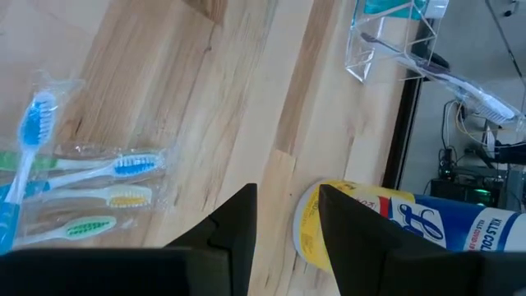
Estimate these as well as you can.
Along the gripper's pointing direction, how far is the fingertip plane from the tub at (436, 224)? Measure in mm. 71 mm from the fingertips.
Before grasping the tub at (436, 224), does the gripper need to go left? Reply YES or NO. NO
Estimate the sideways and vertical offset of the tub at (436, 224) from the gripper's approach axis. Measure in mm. Shift 120 mm to the right and 68 mm down.
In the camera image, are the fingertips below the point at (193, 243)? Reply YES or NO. NO.
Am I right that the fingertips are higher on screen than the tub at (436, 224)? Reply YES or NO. YES.
